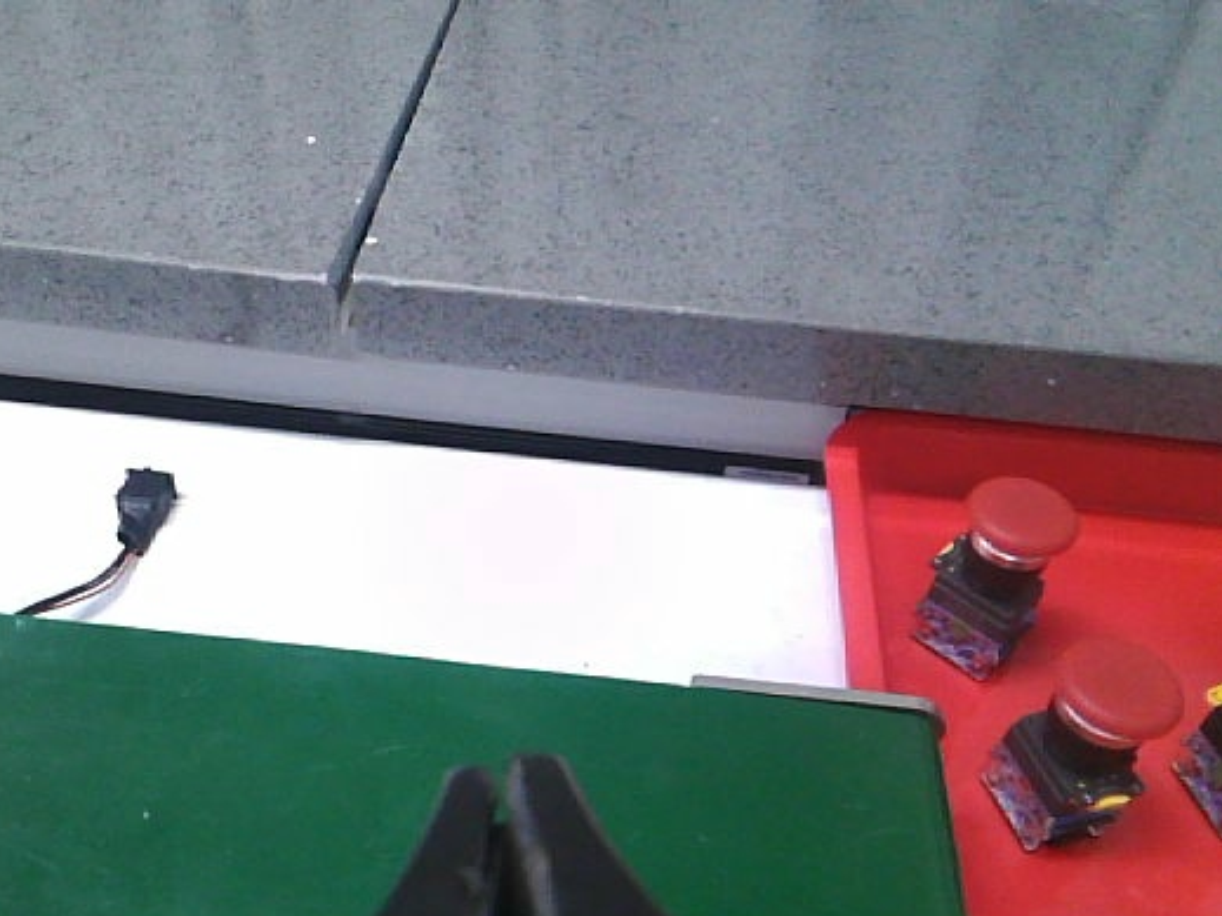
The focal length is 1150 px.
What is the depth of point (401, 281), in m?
0.47
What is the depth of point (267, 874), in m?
0.32
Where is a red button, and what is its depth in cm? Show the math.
Pixel: (1117, 688)
Edges: (1119, 641), (1119, 745)
Apparent size = 745 − 641 = 104 px
Actual size ≈ 3.3 cm
Depth = focal length × actual size / apparent size = 1150 × 3.3 / 104 = 36.5 cm
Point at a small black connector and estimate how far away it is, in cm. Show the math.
Pixel: (149, 493)
Edges: (122, 545), (159, 471)
Apparent size = √((159 − 122)² + (545 − 471)²) = 83 px
Actual size ≈ 3.7 cm
Depth = focal length × actual size / apparent size = 1150 × 3.7 / 83 = 51.3 cm
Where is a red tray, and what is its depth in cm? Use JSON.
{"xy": [1138, 907], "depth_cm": 38.4}
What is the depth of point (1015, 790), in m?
0.40
